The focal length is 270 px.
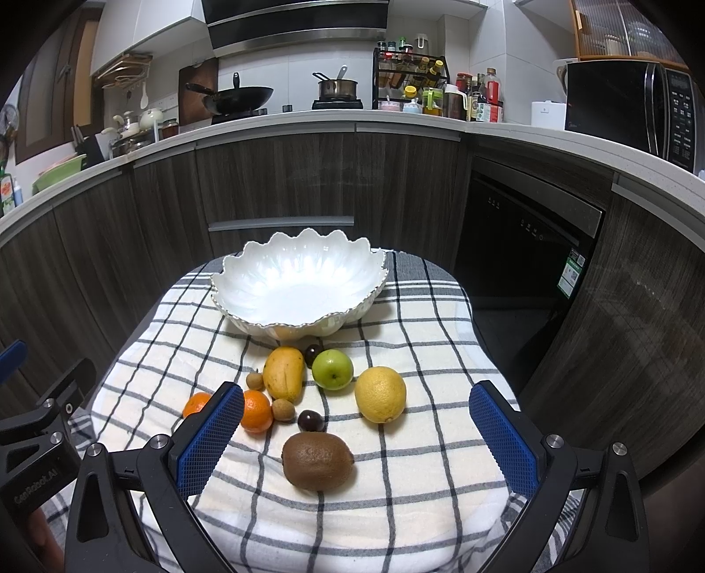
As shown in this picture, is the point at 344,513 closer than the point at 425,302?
Yes

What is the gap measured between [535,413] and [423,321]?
0.359m

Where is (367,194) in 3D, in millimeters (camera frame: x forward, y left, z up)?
(889, -38, 380)

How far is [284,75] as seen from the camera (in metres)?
0.995

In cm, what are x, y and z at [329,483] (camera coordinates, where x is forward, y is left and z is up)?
(19.1, 2.3, -15.0)

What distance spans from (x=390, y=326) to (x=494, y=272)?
0.470 m

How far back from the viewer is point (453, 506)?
0.190 meters

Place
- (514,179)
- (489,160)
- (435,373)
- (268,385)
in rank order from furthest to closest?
(489,160), (514,179), (435,373), (268,385)

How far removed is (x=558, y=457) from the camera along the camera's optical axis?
0.170 feet

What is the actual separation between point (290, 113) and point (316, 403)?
83.9 cm

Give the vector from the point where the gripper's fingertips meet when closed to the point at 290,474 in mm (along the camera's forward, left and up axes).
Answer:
(62, 57, -107)

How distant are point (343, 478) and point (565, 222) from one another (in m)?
0.535

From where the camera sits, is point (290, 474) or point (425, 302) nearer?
point (290, 474)

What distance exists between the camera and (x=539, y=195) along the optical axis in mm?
446

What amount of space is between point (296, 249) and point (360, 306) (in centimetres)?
24.1

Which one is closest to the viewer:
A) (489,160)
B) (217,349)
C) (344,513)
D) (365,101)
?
(344,513)

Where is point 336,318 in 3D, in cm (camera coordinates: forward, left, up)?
(32.8, 2.4, -1.8)

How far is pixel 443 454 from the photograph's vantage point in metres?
0.239

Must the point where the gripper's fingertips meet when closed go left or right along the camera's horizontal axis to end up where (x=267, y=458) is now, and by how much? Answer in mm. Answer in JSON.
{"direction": "left", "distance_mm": 91}

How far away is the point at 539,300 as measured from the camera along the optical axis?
1.604 feet

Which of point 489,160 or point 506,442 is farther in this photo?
point 489,160

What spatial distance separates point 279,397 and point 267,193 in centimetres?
81.2

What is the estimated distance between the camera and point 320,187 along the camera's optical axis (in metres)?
0.874

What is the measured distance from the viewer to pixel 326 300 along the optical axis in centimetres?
45.1

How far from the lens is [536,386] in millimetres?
478

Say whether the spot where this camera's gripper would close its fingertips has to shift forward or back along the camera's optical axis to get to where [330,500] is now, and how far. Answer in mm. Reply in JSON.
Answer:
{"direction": "forward", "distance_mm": 72}

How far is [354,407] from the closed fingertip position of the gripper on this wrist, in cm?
18.2
